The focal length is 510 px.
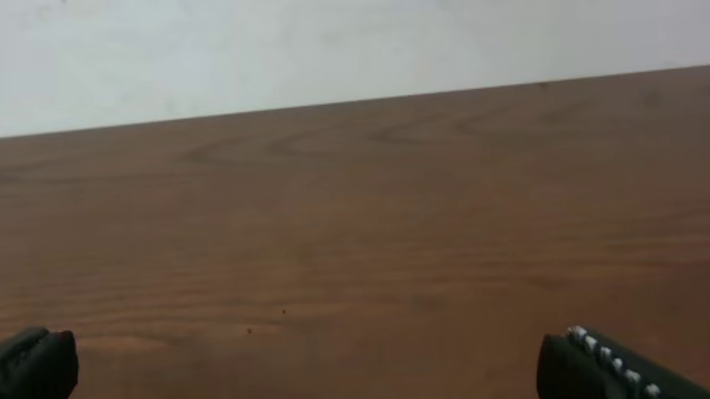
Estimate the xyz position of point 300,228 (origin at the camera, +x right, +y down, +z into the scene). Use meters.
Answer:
(-0.044, 0.023, 0.403)

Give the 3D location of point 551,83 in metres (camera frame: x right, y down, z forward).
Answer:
(0.252, -0.151, 0.672)

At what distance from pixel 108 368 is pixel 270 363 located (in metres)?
0.095

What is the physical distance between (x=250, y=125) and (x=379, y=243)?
9.88 inches

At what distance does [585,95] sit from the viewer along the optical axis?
25.02 inches

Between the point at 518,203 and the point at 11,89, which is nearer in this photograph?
the point at 518,203

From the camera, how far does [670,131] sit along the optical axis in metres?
0.553

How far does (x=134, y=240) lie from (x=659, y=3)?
68.0 centimetres

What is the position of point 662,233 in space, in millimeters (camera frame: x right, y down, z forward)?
(232, 25, 406)

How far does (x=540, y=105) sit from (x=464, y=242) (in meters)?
0.292

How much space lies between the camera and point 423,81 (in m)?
0.636

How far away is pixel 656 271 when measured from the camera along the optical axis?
1.207 feet

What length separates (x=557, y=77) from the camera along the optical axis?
0.681 metres

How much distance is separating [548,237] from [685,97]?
0.369 m

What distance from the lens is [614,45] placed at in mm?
675

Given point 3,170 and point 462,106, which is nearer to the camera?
point 3,170

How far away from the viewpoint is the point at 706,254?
1.264ft

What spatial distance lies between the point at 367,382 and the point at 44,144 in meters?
0.454

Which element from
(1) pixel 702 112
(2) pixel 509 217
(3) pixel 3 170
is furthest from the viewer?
(1) pixel 702 112

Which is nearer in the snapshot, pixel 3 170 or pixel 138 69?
pixel 3 170

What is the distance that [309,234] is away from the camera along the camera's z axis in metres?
0.398

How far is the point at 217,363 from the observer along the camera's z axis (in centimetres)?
29.3

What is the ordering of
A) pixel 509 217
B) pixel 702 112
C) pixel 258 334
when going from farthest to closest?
pixel 702 112
pixel 509 217
pixel 258 334
